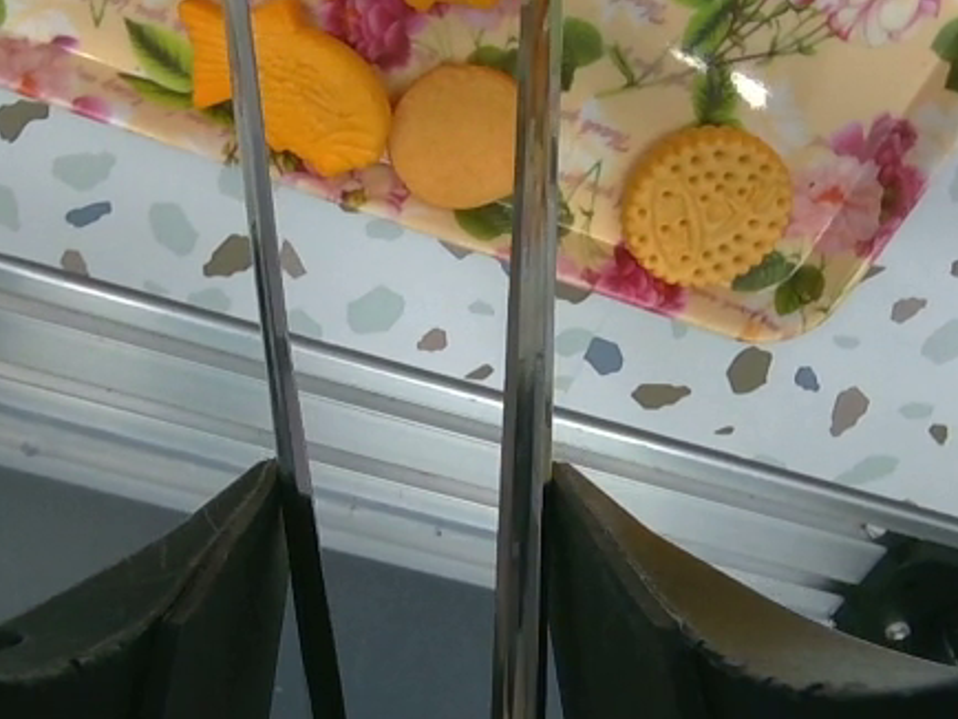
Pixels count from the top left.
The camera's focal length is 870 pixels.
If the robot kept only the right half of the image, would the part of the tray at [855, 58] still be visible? Yes.
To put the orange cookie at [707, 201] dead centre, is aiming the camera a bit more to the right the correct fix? Yes.
